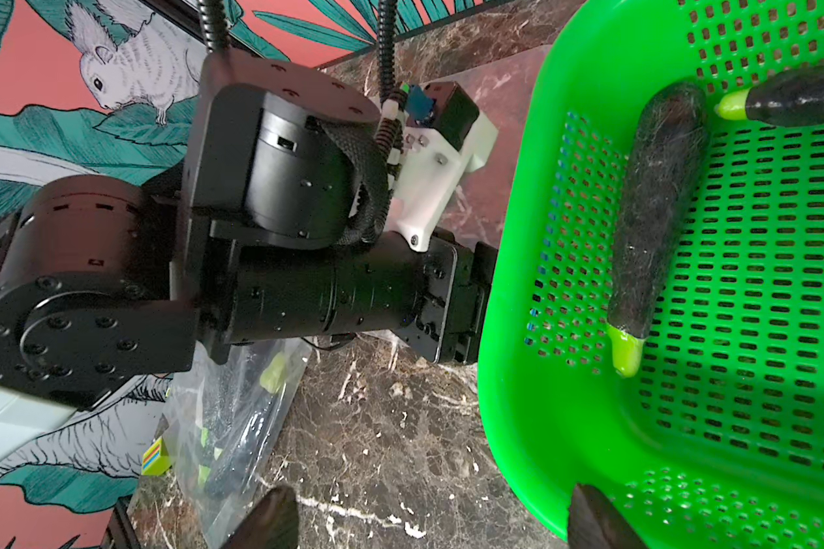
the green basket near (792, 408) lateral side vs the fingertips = right
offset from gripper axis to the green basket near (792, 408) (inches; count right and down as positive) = (6.8, 2.7)
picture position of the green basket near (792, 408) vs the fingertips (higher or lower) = higher
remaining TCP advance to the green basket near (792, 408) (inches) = 3.8
